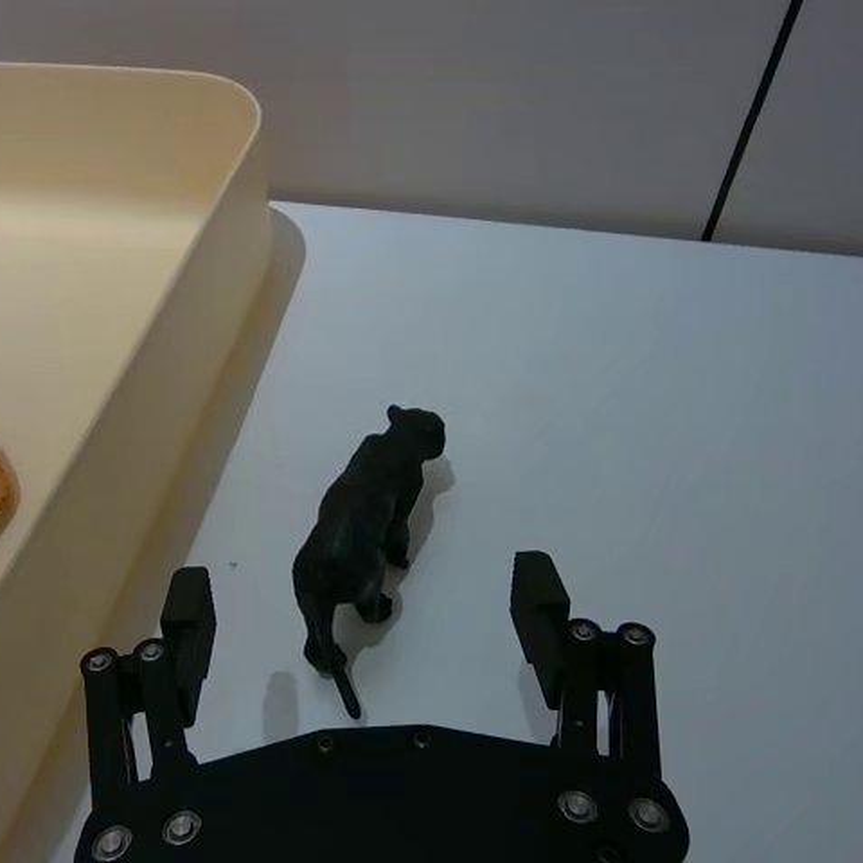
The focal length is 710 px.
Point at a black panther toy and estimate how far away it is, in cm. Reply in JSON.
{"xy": [367, 515], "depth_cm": 21.1}
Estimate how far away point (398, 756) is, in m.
0.11
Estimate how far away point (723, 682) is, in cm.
22.1
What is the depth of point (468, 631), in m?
0.24
